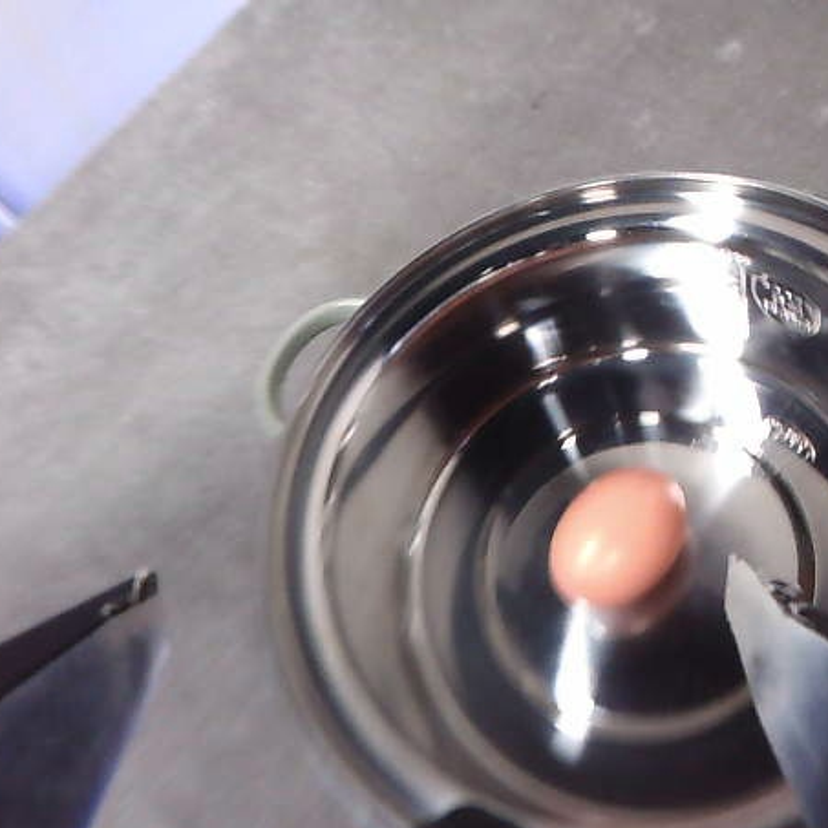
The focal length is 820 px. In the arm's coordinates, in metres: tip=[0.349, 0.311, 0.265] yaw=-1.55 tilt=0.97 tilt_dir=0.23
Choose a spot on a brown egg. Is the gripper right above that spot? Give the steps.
Brown egg: pixel (622, 534)
Spot straight below the gripper: (627, 816)
Error right in the image ≈ 0.018 m
Error up in the image ≈ 0.081 m
Image right, in the arm's axes = (cos(yaw), sin(yaw)) = (cos(-1.55), sin(-1.55)) = (0.021, -1.000)
Image up, in the arm's axes = (-sin(yaw), cos(yaw)) = (1.000, 0.021)
Move = error right × image right + error up × image up = 0.018 × (0.021, -1.000) + 0.081 × (1.000, 0.021) = (0.081, -0.016) m
Target = tip + move = (0.349, 0.311) + (0.081, -0.016) = (0.430, 0.295) m
Distance to move = √(0.081² + (-0.016)²) = 0.083 m
Lined up (within 0.02 m)? 0.083 ≥ 0.02, so no
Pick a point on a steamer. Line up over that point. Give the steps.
Steamer: pixel (406, 329)
Spot straight below the gripper: (627, 816)
Error right in the image ≈ -0.052 m
Error up in the image ≈ 0.156 m
Image right, in the arm's axes = (cos(yaw), sin(yaw)) = (cos(-1.55), sin(-1.55)) = (0.021, -1.000)
Image up, in the arm's axes = (-sin(yaw), cos(yaw)) = (1.000, 0.021)
Move = error right × image right + error up × image up = -0.052 × (0.021, -1.000) + 0.156 × (1.000, 0.021) = (0.155, 0.055) m
Target = tip + move = (0.349, 0.311) + (0.155, 0.055) = (0.504, 0.366) m
Distance to move = √(0.155² + 0.055²) = 0.164 m
Lined up to begin with (within 0.02 m)? 0.164 ≥ 0.02, so no
